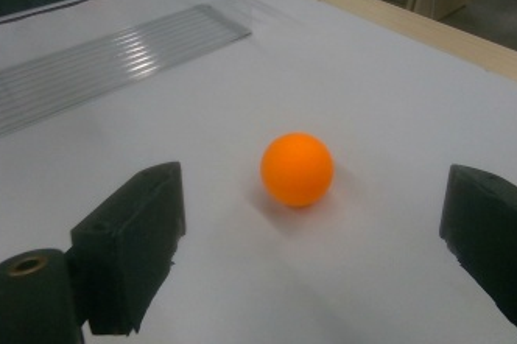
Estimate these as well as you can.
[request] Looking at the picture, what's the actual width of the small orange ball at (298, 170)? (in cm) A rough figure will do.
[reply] Just about 4 centimetres.
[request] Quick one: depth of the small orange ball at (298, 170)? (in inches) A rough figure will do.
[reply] That's 7 inches.
